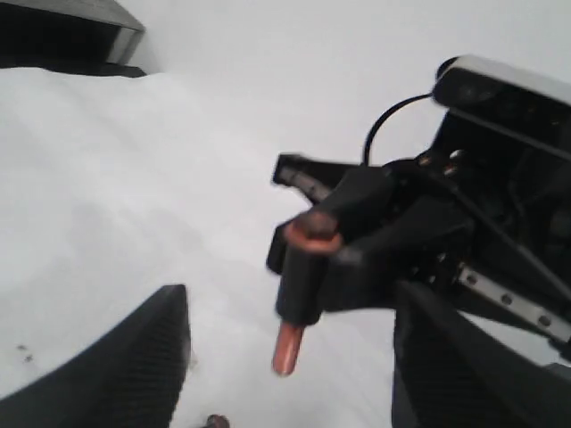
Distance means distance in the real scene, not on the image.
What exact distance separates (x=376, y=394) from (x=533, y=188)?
35.9 cm

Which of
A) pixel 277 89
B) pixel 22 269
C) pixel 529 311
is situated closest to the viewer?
pixel 529 311

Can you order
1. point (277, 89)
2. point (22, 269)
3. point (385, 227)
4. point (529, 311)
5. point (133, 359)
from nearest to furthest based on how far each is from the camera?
point (133, 359)
point (385, 227)
point (529, 311)
point (22, 269)
point (277, 89)

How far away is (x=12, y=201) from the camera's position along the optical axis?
35.5 centimetres

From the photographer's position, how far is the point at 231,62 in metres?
0.812

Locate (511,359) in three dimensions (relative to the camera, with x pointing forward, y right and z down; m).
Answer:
(0.079, 0.040, 0.029)

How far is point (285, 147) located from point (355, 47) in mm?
212

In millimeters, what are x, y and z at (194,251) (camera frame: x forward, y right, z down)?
(458, -96, 59)

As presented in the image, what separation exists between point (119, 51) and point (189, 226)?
0.411 meters

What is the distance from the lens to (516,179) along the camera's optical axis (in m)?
0.207

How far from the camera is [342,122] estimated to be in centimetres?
76.9

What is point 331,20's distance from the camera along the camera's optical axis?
734mm

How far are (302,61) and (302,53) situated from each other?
0.013 meters

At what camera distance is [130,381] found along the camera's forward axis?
0.080 metres

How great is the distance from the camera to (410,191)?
0.195 meters

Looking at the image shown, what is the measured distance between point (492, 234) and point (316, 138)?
622mm

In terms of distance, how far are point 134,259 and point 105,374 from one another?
0.339m

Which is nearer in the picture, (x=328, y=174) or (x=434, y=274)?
(x=434, y=274)

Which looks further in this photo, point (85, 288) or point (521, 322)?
point (85, 288)

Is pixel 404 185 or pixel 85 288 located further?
pixel 85 288

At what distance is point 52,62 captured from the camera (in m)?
0.553

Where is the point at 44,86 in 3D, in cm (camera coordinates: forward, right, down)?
(49.7, -27.0, -12.2)

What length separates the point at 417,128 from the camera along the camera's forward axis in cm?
73.0
